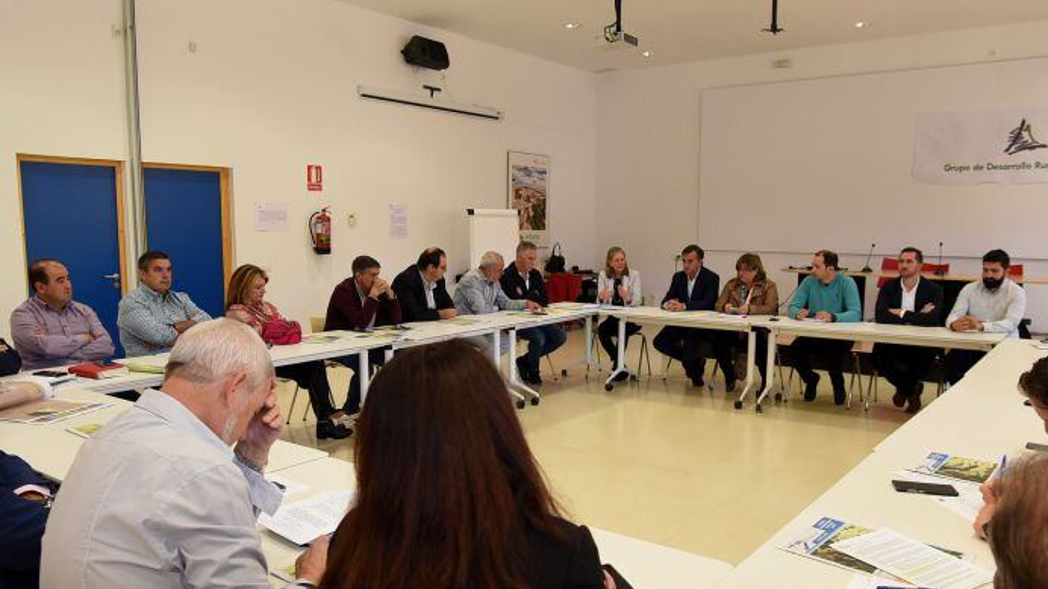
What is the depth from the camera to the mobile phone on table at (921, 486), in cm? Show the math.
Edge pixels: (892, 485), (958, 491)
True size across the view ≈ 19.5 cm
Size in pixels = sqrt((958 - 892)^2 + (491 - 485)^2) = 66 px
Focal length ≈ 790 px
Depth = focal length * true size / size in pixels = 790 * 19.5 / 66 = 233.4 cm
